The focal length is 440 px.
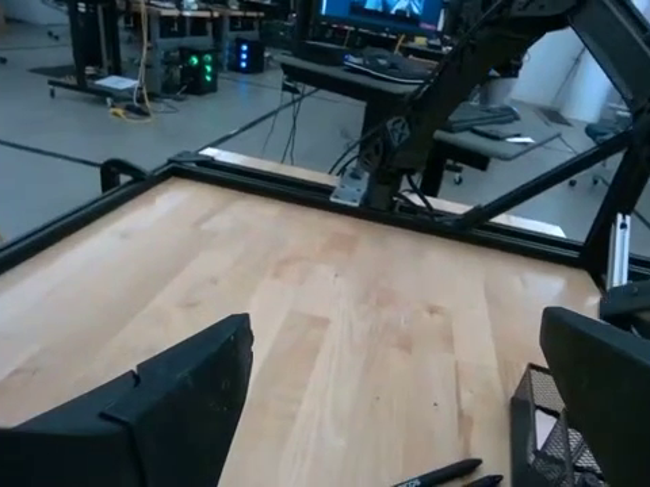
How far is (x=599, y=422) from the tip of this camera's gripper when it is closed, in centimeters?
4.8

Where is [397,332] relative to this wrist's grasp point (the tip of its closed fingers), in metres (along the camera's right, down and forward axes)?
(0.064, 0.079, 0.377)

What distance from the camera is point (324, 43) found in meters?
1.33

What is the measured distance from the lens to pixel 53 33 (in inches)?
234.10

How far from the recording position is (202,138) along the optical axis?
3716mm

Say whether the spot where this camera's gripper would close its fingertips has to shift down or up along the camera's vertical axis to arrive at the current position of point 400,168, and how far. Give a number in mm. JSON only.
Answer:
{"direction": "up", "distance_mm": 142}

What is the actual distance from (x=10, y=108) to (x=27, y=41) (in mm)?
2649

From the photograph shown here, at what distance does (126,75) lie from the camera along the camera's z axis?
4.55 m

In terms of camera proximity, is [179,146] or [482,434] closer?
[482,434]

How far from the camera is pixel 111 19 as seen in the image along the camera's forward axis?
4.24 m

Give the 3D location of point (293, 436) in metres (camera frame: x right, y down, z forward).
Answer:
(-0.025, 0.154, 0.350)

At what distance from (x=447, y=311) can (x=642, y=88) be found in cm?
30.7

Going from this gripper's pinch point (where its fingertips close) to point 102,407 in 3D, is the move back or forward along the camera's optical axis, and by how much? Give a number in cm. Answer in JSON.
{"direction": "back", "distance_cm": 4.4}

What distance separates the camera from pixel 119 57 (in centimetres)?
443.6

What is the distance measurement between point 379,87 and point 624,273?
0.80 metres

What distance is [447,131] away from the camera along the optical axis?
1.11 m

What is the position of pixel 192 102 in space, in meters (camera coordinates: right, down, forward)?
(-1.385, -1.497, 4.737)

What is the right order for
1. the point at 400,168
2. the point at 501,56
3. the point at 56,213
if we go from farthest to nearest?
the point at 56,213 → the point at 400,168 → the point at 501,56

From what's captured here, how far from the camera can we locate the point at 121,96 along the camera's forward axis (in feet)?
13.47

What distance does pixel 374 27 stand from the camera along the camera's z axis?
1.37m

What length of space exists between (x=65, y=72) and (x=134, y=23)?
2.864 feet

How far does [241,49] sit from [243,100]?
3.930 feet

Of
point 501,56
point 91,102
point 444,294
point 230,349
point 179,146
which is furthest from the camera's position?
point 91,102

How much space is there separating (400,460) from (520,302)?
0.33 m

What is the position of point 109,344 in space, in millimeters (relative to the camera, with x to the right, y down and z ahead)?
(-197, 93, 413)

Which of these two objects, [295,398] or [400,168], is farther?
[400,168]

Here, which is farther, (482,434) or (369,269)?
(369,269)
